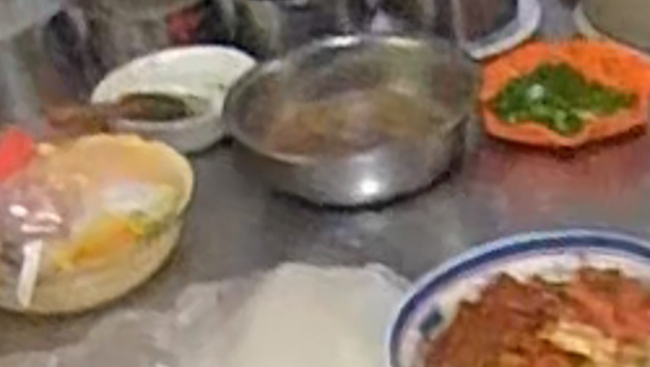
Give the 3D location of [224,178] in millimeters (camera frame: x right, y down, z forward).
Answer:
(-80, -4, 1210)

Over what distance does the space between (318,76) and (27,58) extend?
0.920ft

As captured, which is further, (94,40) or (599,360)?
(94,40)

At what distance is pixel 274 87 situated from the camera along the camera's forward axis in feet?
4.247

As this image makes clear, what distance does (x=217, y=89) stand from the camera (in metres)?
1.320

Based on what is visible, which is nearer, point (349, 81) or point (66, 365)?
point (66, 365)

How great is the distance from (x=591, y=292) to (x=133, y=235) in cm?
35.2

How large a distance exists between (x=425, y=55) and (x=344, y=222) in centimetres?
17.7

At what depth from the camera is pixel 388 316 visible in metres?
0.949

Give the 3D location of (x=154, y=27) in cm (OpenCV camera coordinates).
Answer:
(-15.3, -14.1, 136.3)

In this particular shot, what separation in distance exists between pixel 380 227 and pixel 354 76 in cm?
19.6

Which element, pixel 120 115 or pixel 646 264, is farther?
pixel 120 115

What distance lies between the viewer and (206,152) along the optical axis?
1.207 meters

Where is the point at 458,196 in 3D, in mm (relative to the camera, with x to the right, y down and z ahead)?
(110, 11, 1231)

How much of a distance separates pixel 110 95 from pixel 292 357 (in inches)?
15.88

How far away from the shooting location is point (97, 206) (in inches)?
44.89

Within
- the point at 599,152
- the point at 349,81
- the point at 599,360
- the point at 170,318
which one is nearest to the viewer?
the point at 599,360

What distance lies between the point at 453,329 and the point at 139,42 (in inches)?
22.62

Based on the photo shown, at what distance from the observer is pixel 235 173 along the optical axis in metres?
1.207

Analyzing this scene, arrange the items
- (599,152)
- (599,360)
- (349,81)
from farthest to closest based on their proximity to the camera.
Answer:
(349,81) → (599,152) → (599,360)

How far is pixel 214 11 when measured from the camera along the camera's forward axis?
1.372 m

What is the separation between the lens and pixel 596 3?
1345mm

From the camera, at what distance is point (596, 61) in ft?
4.223
